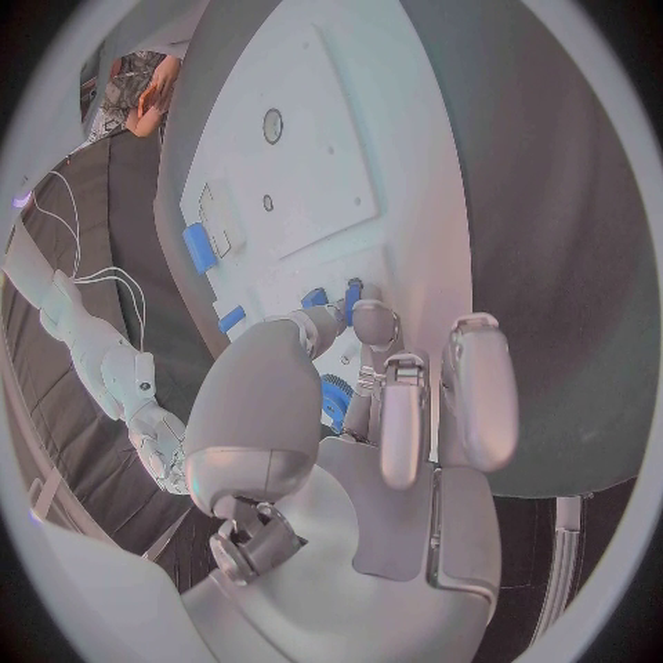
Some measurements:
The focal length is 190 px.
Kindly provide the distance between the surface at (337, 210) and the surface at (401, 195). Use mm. 41
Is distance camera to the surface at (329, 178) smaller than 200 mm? Yes.
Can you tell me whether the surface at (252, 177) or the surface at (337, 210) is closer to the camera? surface at (337, 210)
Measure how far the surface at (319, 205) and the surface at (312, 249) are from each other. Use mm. 34
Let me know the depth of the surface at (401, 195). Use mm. 95
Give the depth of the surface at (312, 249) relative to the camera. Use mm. 148
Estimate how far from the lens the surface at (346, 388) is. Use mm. 211
